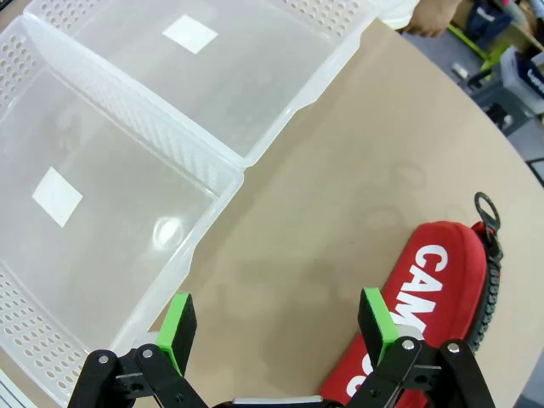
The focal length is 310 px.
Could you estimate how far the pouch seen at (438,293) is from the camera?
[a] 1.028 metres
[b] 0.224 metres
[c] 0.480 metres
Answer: b
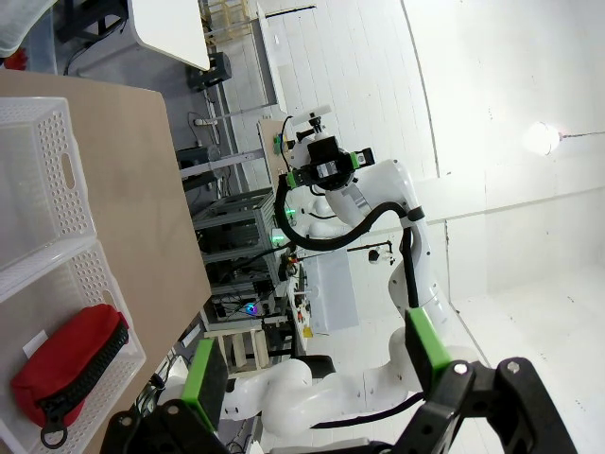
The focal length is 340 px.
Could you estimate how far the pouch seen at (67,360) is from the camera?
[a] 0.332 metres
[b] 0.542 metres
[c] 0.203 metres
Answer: a
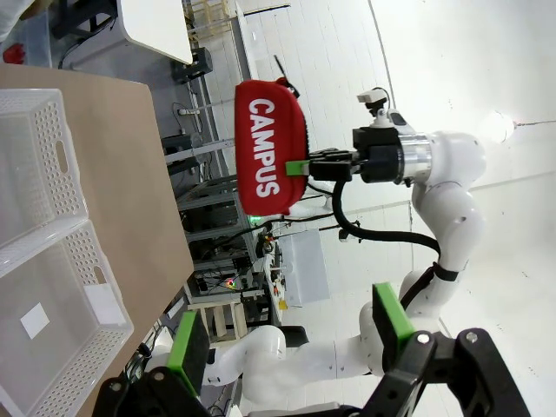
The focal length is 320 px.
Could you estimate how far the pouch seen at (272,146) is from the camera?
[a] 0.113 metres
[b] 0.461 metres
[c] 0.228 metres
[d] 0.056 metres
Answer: b
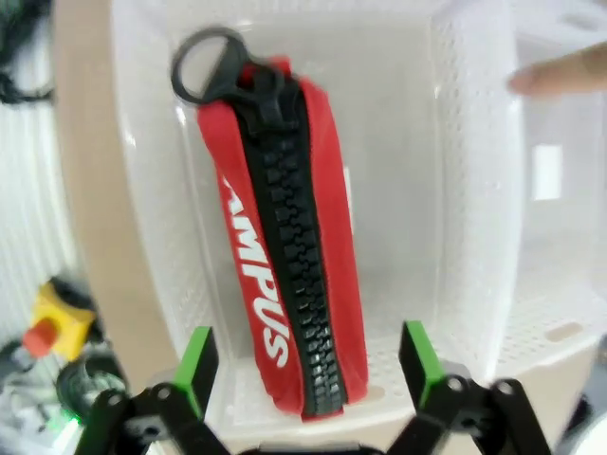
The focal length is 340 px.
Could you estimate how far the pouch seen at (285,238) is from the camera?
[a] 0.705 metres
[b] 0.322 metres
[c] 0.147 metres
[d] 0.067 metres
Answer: c
